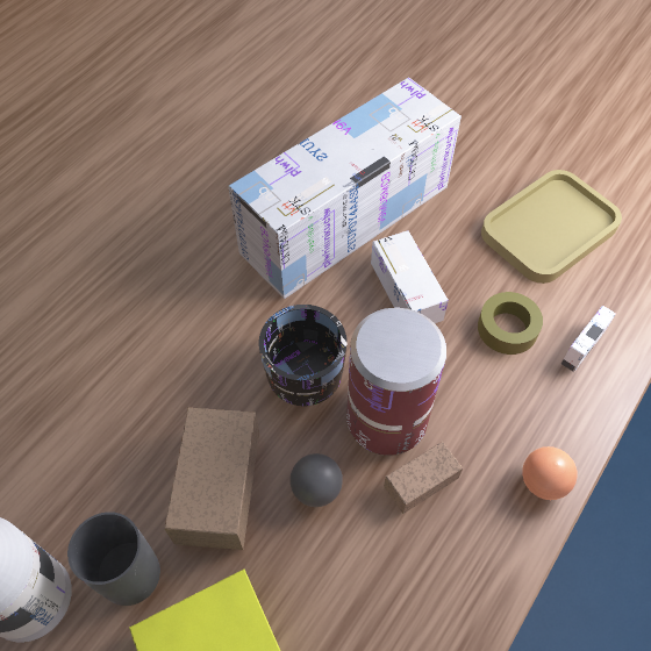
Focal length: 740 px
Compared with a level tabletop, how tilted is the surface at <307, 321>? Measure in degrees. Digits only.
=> 87
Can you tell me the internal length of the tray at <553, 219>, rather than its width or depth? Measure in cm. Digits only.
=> 10.8
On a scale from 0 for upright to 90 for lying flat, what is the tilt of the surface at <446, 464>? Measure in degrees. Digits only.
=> 90
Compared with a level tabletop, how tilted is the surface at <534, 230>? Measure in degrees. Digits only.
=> 0
